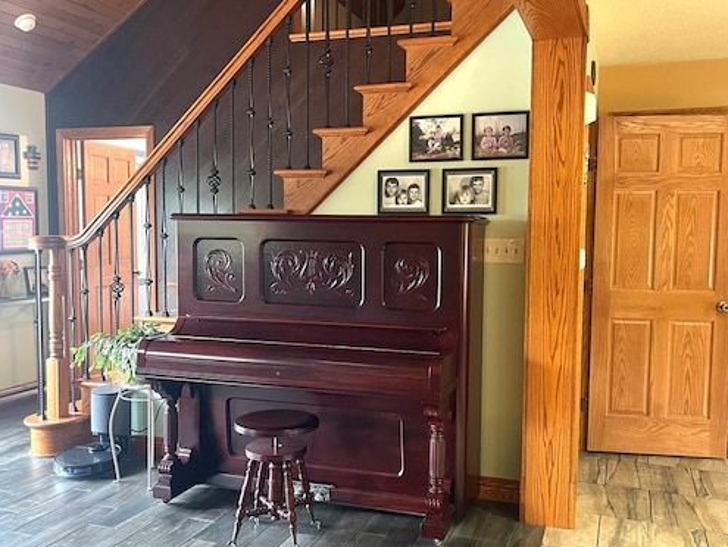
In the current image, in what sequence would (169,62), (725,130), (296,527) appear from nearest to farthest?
(296,527) → (725,130) → (169,62)

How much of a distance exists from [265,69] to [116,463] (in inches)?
99.8

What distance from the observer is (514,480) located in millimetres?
3382

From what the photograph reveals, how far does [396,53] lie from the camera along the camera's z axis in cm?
392

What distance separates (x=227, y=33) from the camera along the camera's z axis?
16.4ft

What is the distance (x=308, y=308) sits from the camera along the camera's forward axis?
3266mm

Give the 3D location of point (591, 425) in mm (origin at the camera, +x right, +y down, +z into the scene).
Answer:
(1404, 938, 4248)

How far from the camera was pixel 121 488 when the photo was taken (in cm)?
354

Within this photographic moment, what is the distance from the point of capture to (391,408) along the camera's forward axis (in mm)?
3131

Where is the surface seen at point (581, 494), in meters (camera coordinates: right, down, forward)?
(1.11, 1.13, 3.53)

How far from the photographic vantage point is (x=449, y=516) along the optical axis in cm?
302

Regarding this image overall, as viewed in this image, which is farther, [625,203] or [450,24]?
[625,203]

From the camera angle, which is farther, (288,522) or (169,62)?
(169,62)

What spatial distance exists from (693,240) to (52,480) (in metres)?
3.80

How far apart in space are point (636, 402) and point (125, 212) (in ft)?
13.9

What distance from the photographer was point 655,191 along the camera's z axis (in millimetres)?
4096

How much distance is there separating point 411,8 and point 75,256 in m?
3.52

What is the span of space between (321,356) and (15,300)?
10.2ft

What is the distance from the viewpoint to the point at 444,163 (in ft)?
11.2

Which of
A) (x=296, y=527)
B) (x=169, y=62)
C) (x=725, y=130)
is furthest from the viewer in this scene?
(x=169, y=62)

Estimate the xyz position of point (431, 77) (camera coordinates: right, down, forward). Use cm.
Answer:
(33, -94, 336)

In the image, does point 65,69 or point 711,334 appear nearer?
point 711,334

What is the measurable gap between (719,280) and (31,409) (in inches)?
182
